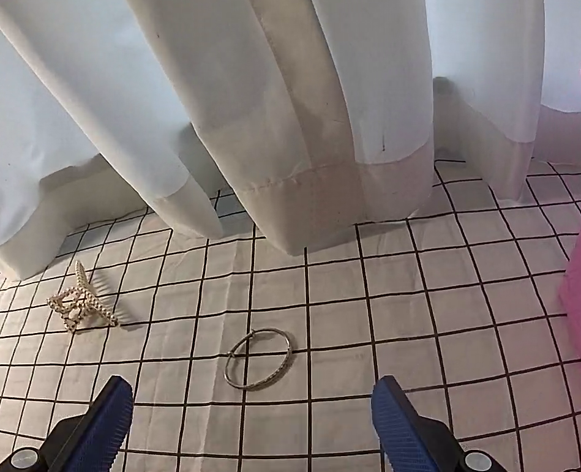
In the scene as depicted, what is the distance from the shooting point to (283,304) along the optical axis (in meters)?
0.298

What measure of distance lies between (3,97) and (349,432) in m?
0.476

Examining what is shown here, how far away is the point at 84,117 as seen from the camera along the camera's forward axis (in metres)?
0.261

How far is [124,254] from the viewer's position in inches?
15.20

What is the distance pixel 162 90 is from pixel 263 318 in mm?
235

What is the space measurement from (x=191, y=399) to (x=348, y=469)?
12.6 centimetres

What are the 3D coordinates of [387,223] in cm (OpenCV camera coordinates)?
(8.9, -1.3, 34.0)

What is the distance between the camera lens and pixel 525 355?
0.732ft

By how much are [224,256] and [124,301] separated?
109 mm

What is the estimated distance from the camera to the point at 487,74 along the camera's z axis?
0.274 m

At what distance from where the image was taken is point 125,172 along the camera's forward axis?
0.308 m

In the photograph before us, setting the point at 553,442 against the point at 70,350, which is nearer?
the point at 553,442

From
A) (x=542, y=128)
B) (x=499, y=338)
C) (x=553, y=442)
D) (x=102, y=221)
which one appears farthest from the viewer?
(x=102, y=221)

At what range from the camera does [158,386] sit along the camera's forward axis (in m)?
0.263

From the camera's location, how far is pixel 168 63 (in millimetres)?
232

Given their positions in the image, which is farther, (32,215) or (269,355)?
(32,215)

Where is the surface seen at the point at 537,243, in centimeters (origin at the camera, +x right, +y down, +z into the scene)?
(22.3, -0.2, 28.9)

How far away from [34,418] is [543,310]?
0.448 m

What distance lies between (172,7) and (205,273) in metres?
0.230

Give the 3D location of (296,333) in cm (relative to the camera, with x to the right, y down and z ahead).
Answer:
(0.5, 7.3, 27.7)

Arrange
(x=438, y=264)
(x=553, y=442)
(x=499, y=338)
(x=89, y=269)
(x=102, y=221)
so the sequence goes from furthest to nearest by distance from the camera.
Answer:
1. (x=102, y=221)
2. (x=89, y=269)
3. (x=438, y=264)
4. (x=499, y=338)
5. (x=553, y=442)

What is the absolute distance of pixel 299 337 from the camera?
0.899 feet

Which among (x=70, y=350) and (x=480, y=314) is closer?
(x=480, y=314)
